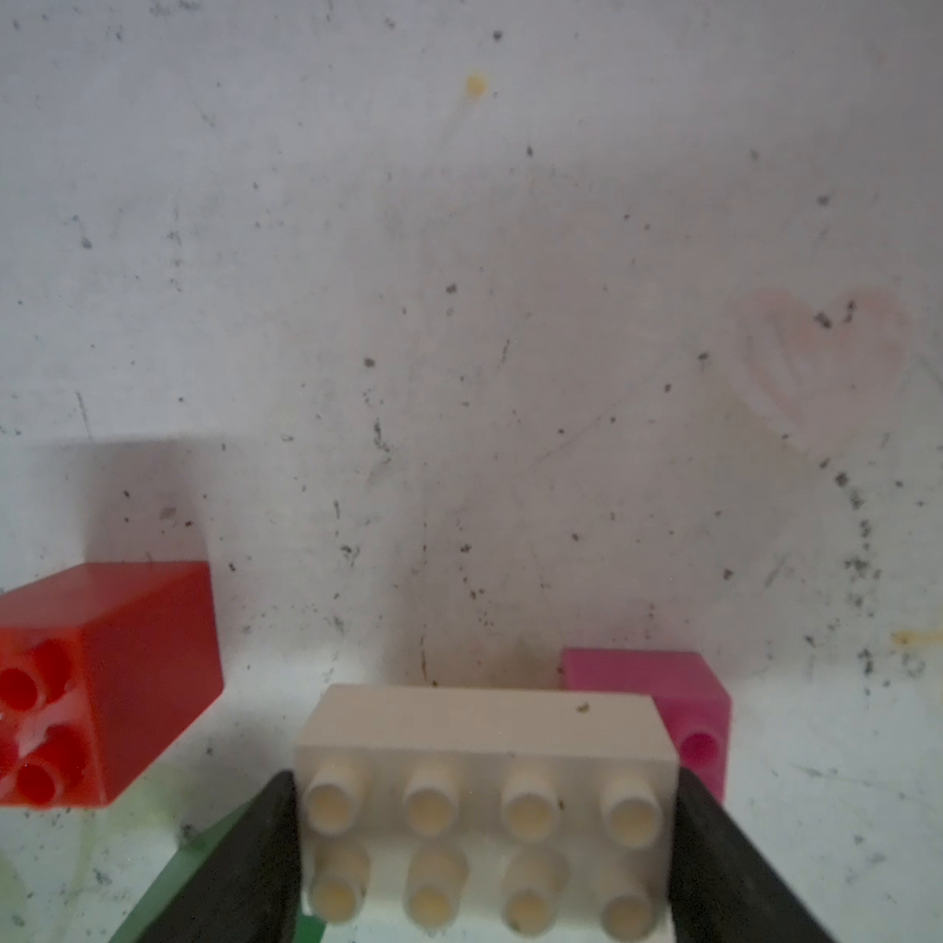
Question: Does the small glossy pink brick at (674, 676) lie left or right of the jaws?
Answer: right

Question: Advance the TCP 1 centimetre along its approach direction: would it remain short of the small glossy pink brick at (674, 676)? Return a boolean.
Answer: true

